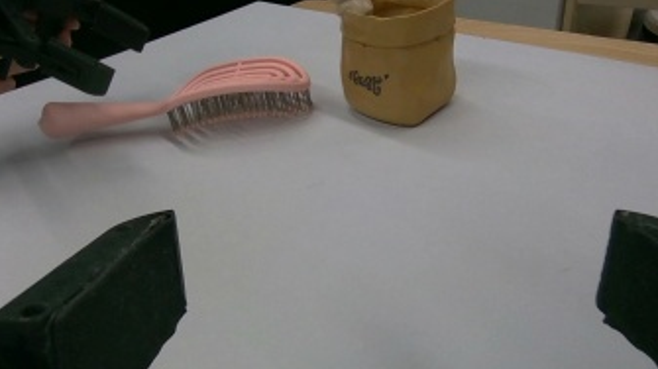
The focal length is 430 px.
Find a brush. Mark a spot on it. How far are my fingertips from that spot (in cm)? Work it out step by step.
Where the fingertips would meet: at (384, 220), depth ≈ 11.2 cm
Brush: at (254, 87), depth ≈ 32.6 cm
Ahead = object depth - fingertip depth = 32.6 - 11.2 = 21.4 cm
Right of the fingertips ≈ -8.2 cm
Down from the fingertips ≈ -9.0 cm
Total distance = √(ahead² + right² + down²) = √(21.4² + (-8.2)² + (-9.0)²) = 24.6 cm
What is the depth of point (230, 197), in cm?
27.1
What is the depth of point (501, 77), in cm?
34.3
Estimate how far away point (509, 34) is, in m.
0.460
